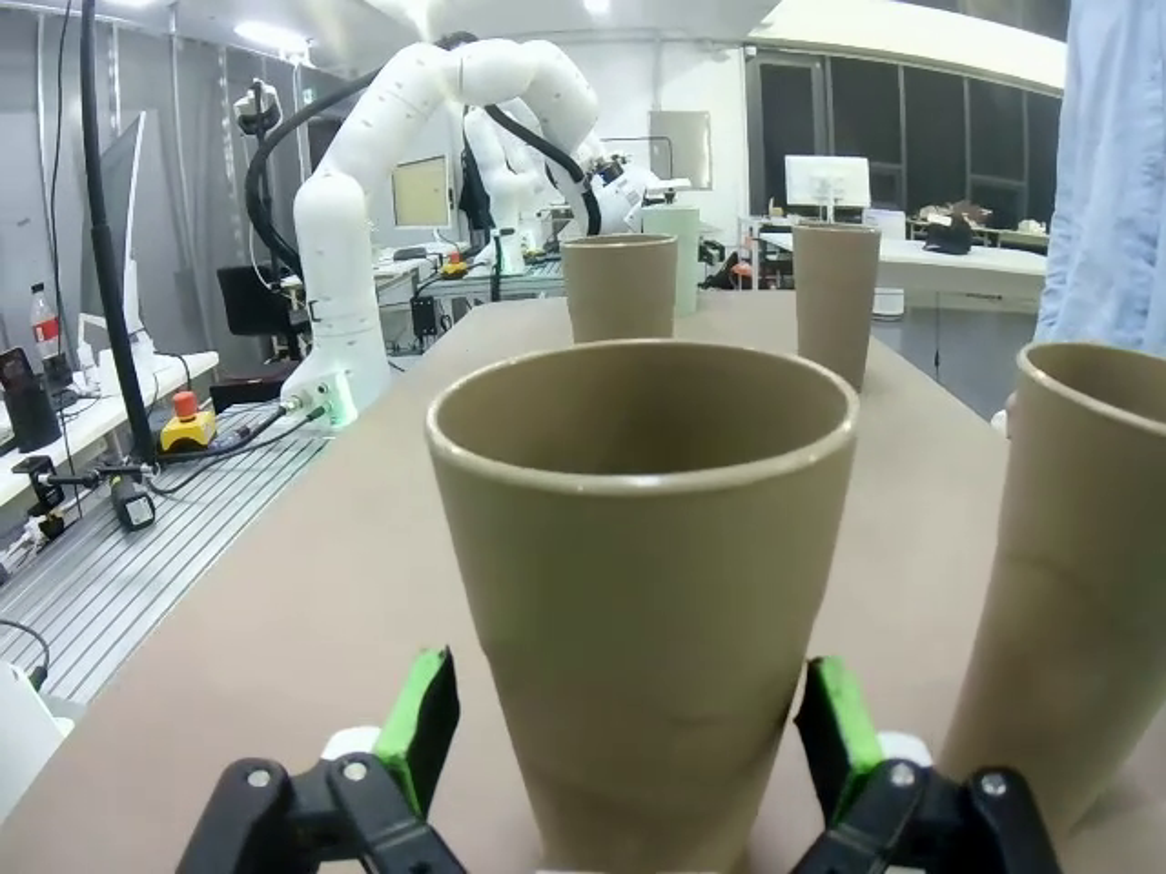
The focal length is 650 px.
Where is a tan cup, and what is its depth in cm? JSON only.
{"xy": [642, 492], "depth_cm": 9.4}
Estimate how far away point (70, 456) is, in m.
0.739
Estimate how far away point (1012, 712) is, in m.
0.153
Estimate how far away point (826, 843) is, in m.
0.077
